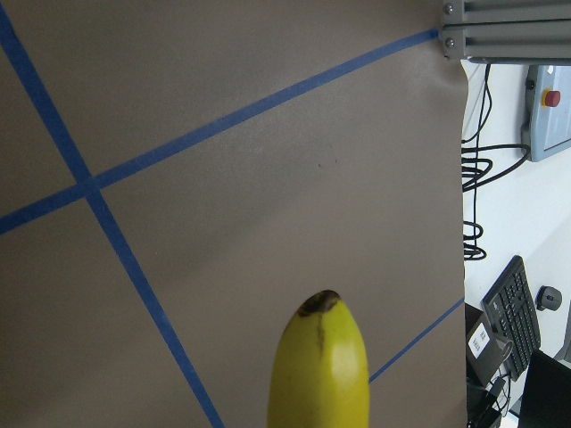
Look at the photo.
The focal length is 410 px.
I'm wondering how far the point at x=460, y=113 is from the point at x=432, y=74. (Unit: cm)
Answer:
My estimate is 7.6 centimeters.
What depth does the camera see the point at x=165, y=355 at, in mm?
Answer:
About 352 millimeters from the camera.
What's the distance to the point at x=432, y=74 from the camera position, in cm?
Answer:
Around 44.0 centimeters.
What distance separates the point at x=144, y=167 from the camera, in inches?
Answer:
I'd say 11.6 inches.
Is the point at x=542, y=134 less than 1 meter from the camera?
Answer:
yep
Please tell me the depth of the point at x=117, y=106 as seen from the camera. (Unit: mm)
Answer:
That's 271 millimeters.
